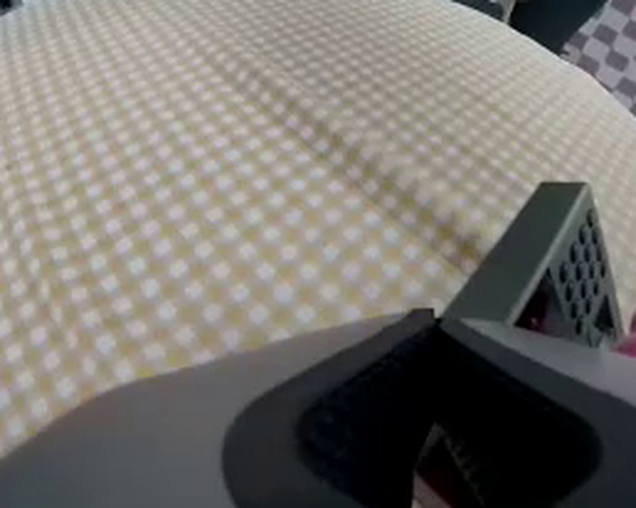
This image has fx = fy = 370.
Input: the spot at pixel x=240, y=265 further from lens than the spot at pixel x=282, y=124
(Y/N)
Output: N
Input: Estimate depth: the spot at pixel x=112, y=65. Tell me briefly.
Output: It's roughly 389 mm from the lens.
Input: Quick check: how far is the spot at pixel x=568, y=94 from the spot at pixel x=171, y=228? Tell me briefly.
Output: approx 470 mm
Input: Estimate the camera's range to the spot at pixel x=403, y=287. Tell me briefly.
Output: Roughly 270 mm from the viewpoint.
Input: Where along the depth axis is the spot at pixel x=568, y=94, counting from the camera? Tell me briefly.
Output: Maybe 369 mm.
